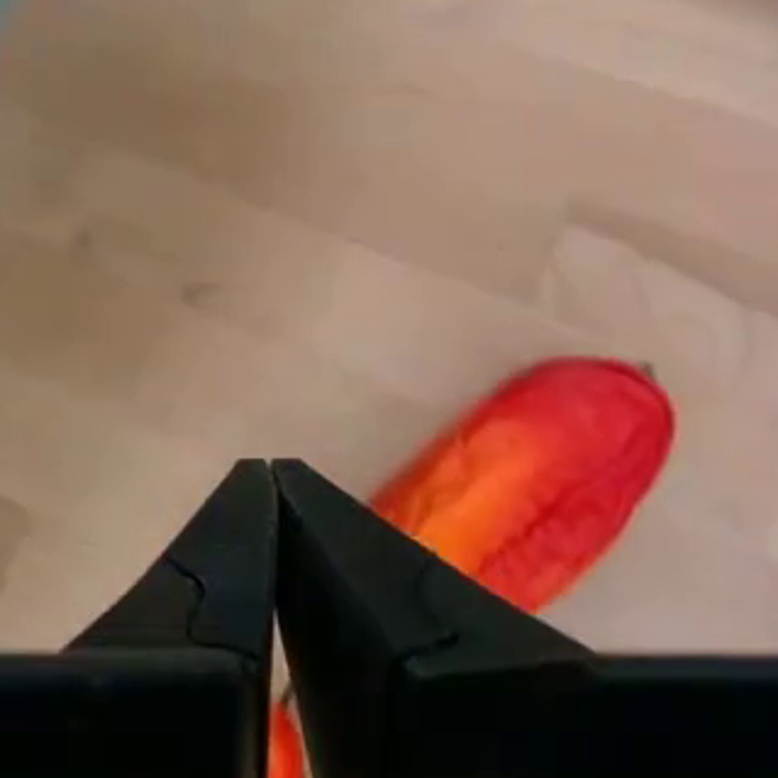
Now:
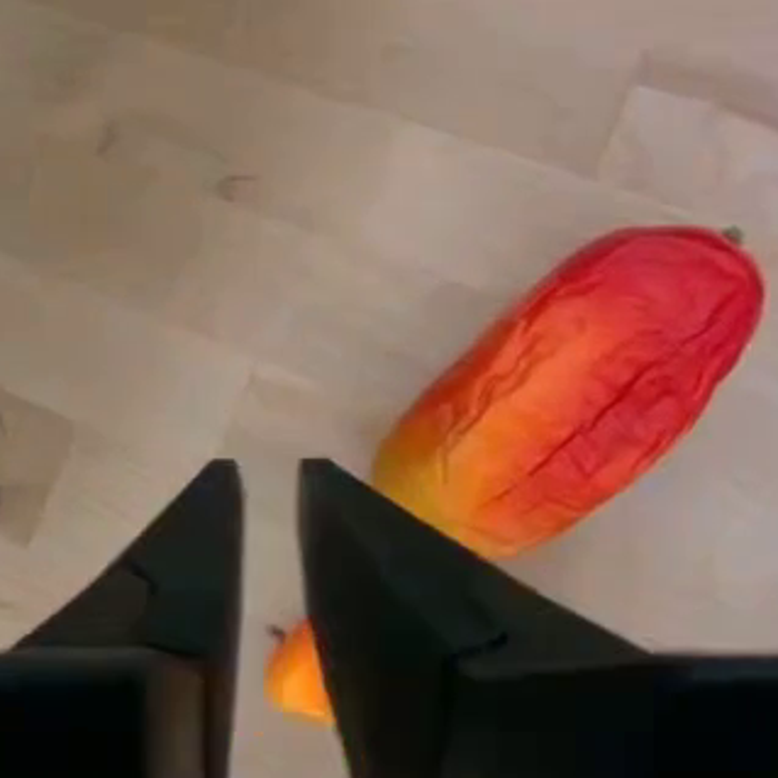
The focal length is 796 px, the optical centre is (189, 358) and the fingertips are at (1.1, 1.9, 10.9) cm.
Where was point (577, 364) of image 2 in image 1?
[510, 481]
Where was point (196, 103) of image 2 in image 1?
[165, 215]
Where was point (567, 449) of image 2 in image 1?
[499, 561]
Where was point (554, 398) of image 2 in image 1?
[489, 512]
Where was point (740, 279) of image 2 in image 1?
[654, 410]
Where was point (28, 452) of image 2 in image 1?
out of view
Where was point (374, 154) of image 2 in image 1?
[326, 272]
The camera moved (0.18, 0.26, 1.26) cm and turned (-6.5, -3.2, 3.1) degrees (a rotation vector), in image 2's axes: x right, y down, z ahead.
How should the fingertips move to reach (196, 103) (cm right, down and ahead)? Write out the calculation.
Same point in image 1: (165, 215)
Lens distortion: small
Corrected for the turn = (165, 215) rotated by (6.5, 3.2, -3.1) degrees = (199, 120)
Parallax in y = 120 − 103 = 17 px
Pixels from centre = 120 − 358 = -238 px
Depth = (focal length × move down − pixels from centre × move ahead) ÷ parallax = (796 × 0.26 − (-238) × 1.26) ÷ 17 = (206.96 − (-299.88)) ÷ 17 = 506.84 ÷ 17 = 29.8 cm
Right of the camera = (x − centre x) × depth ÷ focal length = (196 − 189) × 29.8 ÷ 796 = 0.3 cm
Down from the camera = (y − centre y) × depth ÷ focal length = (103 − 358) × 29.8 ÷ 796 = -9.5 cm
From the fingertips = (right, down, depth) − fingertips = (0.3, -9.5, 29.8) − (1.1, 1.9, 10.9) = (-0.8, -11.4, 18.9) cm
Is that point where the fingertips would close? no
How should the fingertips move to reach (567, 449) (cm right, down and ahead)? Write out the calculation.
Same point in image 1: (499, 561)
Lens distortion: small
Corrected for the turn = (499, 561) rotated by (6.5, 3.2, -3.1) degrees = (552, 453)
Parallax in x = 552 − 567 = -15 px
Pixels from centre = 552 − 189 = 363 px
Depth = (focal length × move right − pixels from centre × move ahead) ÷ parallax = (796 × 0.18 − 363 × 1.26) ÷ (-15) = (143.28 − 457.38) ÷ (-15) = -314.1 ÷ (-15) = 20.9 cm
Right of the camera = (x − centre x) × depth ÷ focal length = (567 − 189) × 20.9 ÷ 796 = 9.9 cm
Down from the camera = (y − centre y) × depth ÷ focal length = (449 − 358) × 20.9 ÷ 796 = 2.4 cm
From the fingertips = (right, down, depth) − fingertips = (9.9, 2.4, 20.9) − (1.1, 1.9, 10.9) = (8.8, 0.5, 10.0) cm
Is that point where the fingertips would close? no
